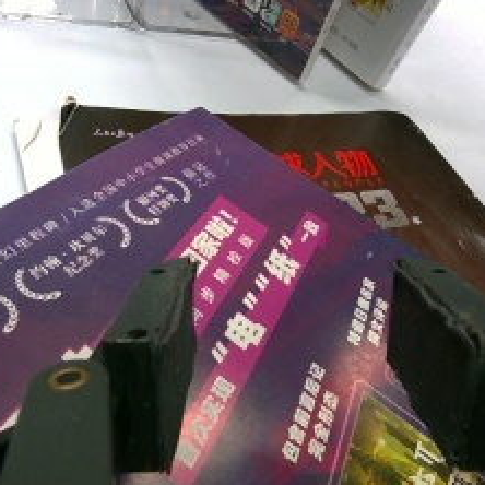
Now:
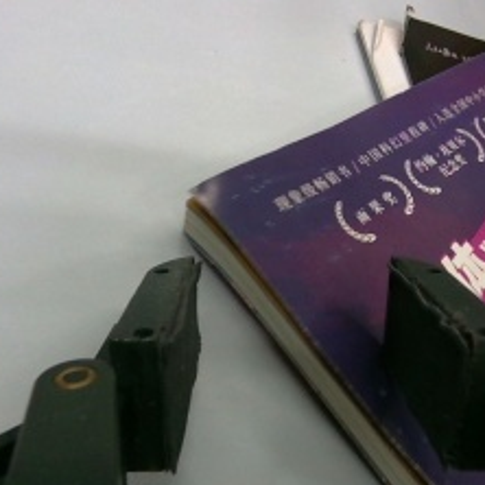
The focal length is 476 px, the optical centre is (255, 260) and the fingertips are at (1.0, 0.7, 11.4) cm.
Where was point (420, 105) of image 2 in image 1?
[51, 203]
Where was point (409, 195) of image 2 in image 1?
[14, 309]
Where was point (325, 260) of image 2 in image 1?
out of view
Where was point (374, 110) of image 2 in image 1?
out of view
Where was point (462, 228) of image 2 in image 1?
[82, 330]
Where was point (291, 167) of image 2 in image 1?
out of view
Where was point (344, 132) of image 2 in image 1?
out of view
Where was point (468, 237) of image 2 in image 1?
[89, 339]
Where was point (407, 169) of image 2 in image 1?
[18, 279]
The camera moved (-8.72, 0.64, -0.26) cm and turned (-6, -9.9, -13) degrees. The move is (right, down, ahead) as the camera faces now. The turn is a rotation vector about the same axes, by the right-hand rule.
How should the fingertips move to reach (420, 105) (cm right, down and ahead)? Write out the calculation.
Match in image 1: (51, 203)
Lens distortion: small
Without the rotation = (51, 203) rotated by (6, 9.9, 13) degrees = (161, 122)
Disparity in x = 161 - 420 = -259 px
Pixels from centre = 161 - 255 = -94 px
Depth = (focal length · move right - pixels from centre · move ahead) / disparity = (476 · (-8.72) - (-94) · (-0.26)) / (-259) = (-4150.72 - 24.44) / (-259) = -4175.16 / (-259) = 16.1 cm
Right of the camera = (x - centre x) · depth / focal length = (420 - 255) · 16.1 / 476 = 5.6 cm
Down from the camera = (y - centre y) · depth / focal length = (105 - 260) · 16.1 / 476 = -5.2 cm
From the fingertips = (right, down, depth) - fingertips = (5.6, -5.2, 16.1) - (1.0, 0.7, 11.4) = (4.6, -5.9, 4.7) cm
Would the fingertips close on that exact spot? no
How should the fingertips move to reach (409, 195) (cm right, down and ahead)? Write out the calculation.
Match in image 1: (14, 309)
Lens distortion: small
Without the rotation = (14, 309) rotated by (6, 9.9, 13) degrees = (110, 215)
Disparity in x = 110 - 409 = -299 px
Pixels from centre = 110 - 255 = -145 px
Depth = (focal length · move right - pixels from centre · move ahead) / disparity = (476 · (-8.72) - (-145) · (-0.26)) / (-299) = (-4150.72 - 37.7) / (-299) = -4188.42 / (-299) = 14.0 cm
Right of the camera = (x - centre x) · depth / focal length = (409 - 255) · 14.0 / 476 = 4.5 cm
Down from the camera = (y - centre y) · depth / focal length = (195 - 260) · 14.0 / 476 = -1.9 cm
From the fingertips = (right, down, depth) - fingertips = (4.5, -1.9, 14.0) - (1.0, 0.7, 11.4) = (3.5, -2.6, 2.6) cm
Would the fingertips close on that exact spot? no
